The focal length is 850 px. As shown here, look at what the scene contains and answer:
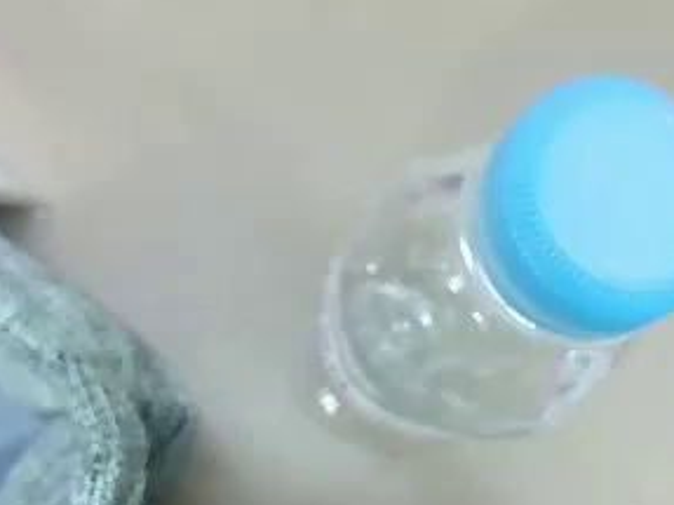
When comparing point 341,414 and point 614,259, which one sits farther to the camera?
point 341,414

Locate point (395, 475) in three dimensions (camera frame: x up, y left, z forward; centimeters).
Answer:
(-6.8, -1.8, 25.2)

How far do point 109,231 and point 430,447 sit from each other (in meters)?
0.120

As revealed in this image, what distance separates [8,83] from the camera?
266mm

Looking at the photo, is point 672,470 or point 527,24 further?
point 527,24

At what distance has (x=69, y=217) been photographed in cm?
25.9

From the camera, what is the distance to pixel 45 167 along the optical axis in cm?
26.1

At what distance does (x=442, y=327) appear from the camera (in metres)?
0.130

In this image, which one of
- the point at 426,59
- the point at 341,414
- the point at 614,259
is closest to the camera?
the point at 614,259

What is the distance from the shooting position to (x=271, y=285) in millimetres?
261

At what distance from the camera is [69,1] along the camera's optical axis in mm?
274

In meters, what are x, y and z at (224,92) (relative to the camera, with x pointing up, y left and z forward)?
(0.052, 0.037, 0.273)

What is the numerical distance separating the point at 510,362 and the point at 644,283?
35 millimetres

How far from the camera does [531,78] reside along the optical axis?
286 mm

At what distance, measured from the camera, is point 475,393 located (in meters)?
0.137

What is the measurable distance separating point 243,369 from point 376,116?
0.092 m
